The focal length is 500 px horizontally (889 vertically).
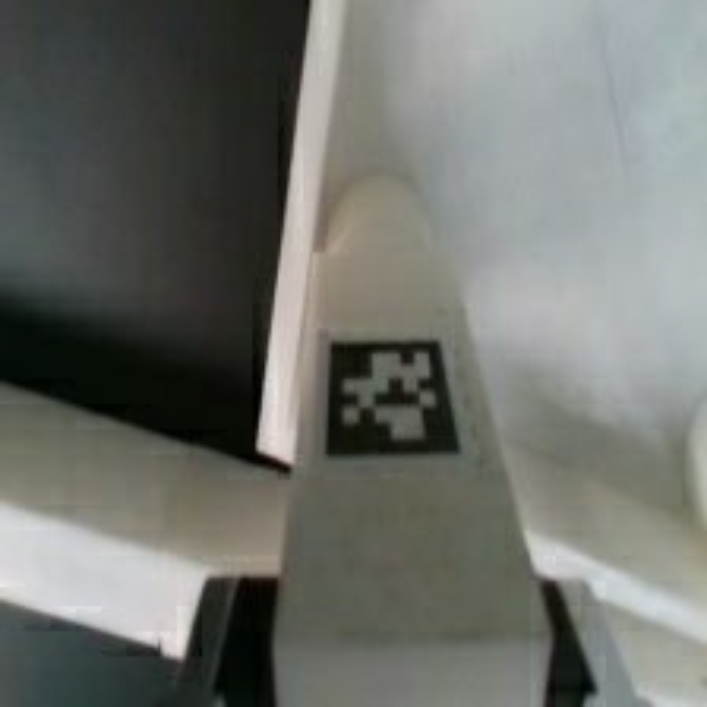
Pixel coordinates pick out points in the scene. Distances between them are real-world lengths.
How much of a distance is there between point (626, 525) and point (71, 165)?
18.0 cm

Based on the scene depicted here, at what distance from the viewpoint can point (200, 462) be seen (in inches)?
6.44

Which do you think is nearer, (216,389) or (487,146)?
(487,146)

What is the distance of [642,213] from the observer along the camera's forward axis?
0.460 feet

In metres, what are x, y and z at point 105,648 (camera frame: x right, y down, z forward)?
(-0.096, 0.064, 0.191)

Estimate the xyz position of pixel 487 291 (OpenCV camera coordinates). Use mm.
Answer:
(38, -9, 148)

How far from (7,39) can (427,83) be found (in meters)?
0.113

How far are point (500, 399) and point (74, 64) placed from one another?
134mm

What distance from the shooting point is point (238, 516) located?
0.514ft

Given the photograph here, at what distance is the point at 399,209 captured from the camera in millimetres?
132

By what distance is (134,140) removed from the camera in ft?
0.459

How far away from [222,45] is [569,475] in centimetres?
12.9

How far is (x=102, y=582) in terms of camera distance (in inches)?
5.79

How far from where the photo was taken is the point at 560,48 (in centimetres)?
12.9

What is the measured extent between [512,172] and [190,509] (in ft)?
0.364

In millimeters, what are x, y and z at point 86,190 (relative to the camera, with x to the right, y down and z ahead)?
(-78, -25, 145)

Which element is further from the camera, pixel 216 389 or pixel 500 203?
pixel 216 389

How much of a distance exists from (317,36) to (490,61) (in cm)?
4.5

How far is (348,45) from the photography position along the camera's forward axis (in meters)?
0.130

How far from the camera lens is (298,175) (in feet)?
0.453
